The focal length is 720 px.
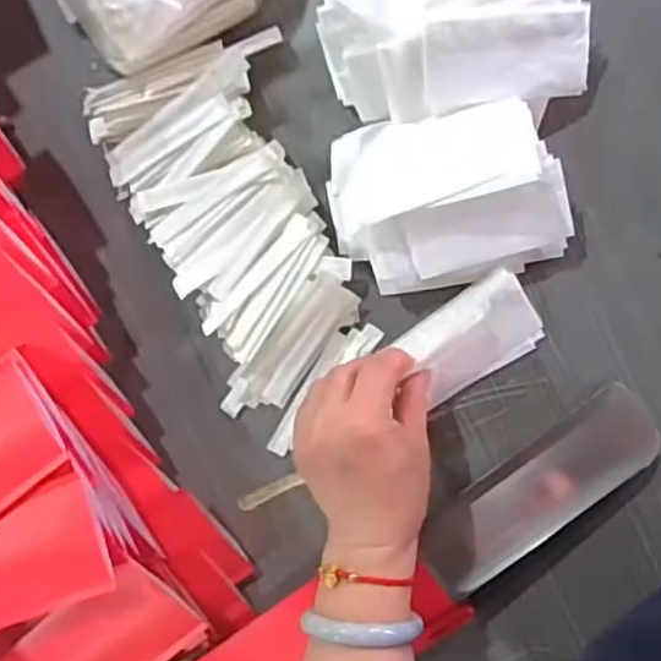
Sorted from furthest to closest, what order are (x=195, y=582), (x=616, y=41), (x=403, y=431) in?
(x=195, y=582) → (x=616, y=41) → (x=403, y=431)

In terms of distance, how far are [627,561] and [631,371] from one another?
4.82 inches

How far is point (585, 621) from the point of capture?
16.86 inches

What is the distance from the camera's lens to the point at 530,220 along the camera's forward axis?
0.42 m

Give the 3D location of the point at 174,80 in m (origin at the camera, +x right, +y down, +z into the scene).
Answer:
(-0.089, -0.146, 0.491)

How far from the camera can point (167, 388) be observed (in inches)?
20.38

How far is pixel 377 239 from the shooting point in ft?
1.45

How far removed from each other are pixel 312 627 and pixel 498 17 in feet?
1.15

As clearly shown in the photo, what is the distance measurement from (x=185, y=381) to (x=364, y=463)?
0.19m

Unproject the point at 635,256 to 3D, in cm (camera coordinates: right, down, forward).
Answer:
(18.7, -4.5, 43.1)

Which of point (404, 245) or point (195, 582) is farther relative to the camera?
point (195, 582)

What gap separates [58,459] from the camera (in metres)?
0.46

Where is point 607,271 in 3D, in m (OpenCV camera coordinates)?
(0.172, -0.037, 0.437)

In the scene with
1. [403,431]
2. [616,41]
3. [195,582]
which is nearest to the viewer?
[403,431]

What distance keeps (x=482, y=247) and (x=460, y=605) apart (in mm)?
225

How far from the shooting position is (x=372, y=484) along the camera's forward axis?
0.37 m

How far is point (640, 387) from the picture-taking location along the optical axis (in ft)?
1.40

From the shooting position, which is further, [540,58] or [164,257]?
[164,257]

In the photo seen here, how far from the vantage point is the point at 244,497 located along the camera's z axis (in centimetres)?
49.8

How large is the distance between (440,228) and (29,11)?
1.034 feet

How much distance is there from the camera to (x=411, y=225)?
43.3 cm

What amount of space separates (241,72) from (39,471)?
27.1cm

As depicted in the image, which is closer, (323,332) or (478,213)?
(478,213)
